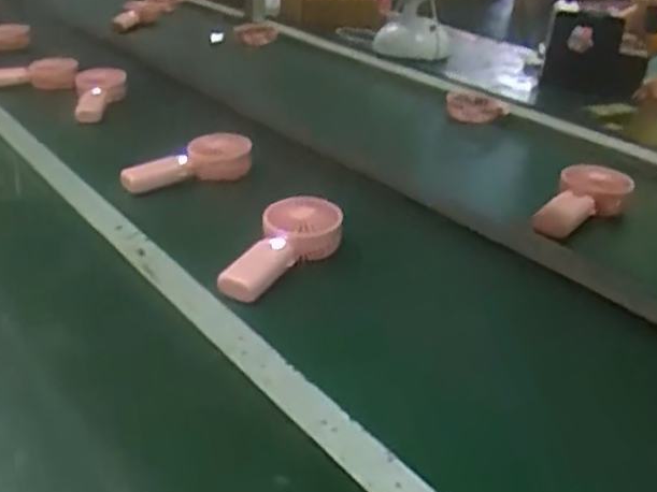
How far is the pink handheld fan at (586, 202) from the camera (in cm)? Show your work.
Endpoints: (604, 166), (557, 240)
Real size ≈ 10.9 cm
Size in pixels = √((604 − 557)² + (240 − 166)²) = 88 px
Focal length ≈ 790 px
Depth = focal length × real size ÷ size in pixels = 790 × 10.9 ÷ 88 = 97.9 cm
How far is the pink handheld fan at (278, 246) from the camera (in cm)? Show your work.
Endpoints: (216, 287), (342, 211)
Real size ≈ 15.8 cm
Size in pixels = √((342 − 216)² + (287 − 211)²) = 147 px
Depth = focal length × real size ÷ size in pixels = 790 × 15.8 ÷ 147 = 84.9 cm
